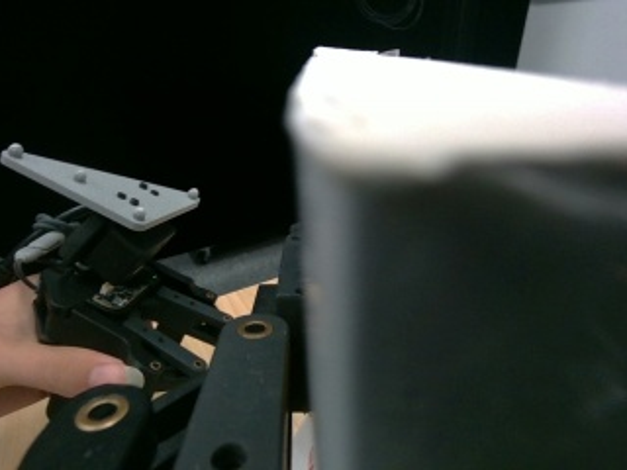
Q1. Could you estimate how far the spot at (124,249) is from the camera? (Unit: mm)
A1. 217 mm or so.

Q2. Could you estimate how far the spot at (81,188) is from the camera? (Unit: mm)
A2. 207 mm or so.

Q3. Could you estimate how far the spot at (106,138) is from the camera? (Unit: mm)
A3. 1138 mm or so.

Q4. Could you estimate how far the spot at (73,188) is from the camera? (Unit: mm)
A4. 205 mm or so.

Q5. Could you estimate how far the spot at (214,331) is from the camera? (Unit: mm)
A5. 264 mm or so.

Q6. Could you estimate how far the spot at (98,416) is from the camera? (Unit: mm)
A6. 57 mm or so.

